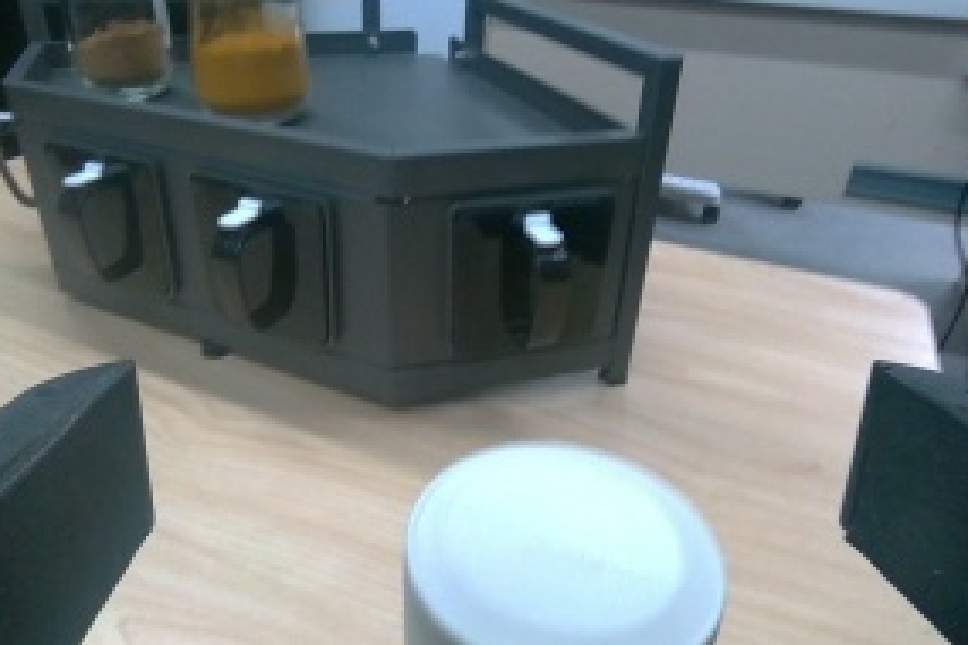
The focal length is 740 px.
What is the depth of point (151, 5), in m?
0.43
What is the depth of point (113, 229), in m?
0.43
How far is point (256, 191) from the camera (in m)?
0.37
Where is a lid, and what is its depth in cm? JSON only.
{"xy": [565, 555], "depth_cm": 13.4}
